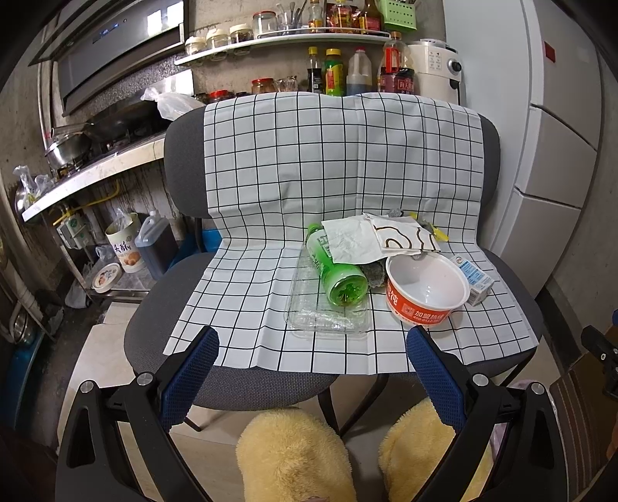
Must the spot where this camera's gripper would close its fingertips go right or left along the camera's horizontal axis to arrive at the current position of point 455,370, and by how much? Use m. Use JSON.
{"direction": "right", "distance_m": 0.054}

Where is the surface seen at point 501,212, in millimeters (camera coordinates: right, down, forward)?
(606, -161, 566)

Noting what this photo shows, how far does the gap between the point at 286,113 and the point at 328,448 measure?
0.607 m

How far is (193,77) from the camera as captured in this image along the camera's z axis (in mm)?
670

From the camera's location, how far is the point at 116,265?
1058 mm

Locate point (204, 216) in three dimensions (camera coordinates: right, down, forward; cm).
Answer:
(-25.4, -11.1, 51.9)

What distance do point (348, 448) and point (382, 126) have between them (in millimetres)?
863

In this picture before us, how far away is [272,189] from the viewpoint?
0.486m

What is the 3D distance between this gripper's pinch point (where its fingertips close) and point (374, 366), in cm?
23.1

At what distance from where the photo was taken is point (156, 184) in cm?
99.0

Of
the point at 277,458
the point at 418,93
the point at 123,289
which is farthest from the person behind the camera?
the point at 123,289

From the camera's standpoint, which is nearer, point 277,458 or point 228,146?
point 277,458

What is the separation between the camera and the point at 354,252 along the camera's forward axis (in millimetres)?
387

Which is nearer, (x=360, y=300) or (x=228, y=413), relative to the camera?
(x=360, y=300)

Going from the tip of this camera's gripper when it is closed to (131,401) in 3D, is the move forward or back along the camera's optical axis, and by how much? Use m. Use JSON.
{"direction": "back", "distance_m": 0.080}

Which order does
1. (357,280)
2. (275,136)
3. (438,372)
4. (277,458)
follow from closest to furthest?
(438,372), (277,458), (357,280), (275,136)

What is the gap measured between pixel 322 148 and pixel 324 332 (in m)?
0.354

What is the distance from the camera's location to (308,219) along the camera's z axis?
536 mm

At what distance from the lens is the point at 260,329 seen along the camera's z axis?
14.55 inches

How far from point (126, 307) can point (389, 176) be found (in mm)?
1352

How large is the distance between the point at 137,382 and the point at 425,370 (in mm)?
114

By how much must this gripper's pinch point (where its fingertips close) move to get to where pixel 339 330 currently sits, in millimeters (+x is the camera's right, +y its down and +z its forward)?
(44, 68, 225)

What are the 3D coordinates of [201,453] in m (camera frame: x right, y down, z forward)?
(-0.358, 0.622, 0.527)

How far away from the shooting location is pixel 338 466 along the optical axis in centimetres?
25.4

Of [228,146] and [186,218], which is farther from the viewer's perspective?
[186,218]

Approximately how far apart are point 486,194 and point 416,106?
292mm

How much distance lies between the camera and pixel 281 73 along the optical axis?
0.703 m
